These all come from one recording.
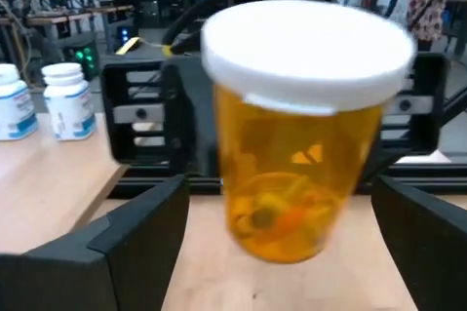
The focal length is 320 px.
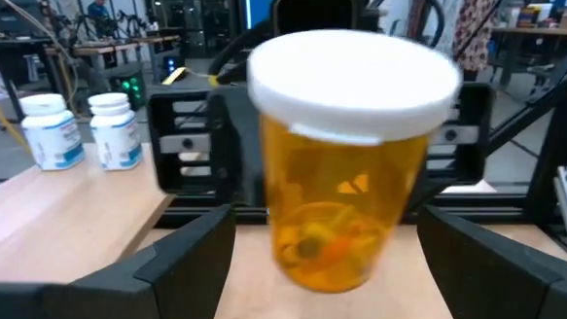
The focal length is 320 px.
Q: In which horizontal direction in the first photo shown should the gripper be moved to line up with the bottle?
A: left
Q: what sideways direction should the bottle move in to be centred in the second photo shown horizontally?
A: right
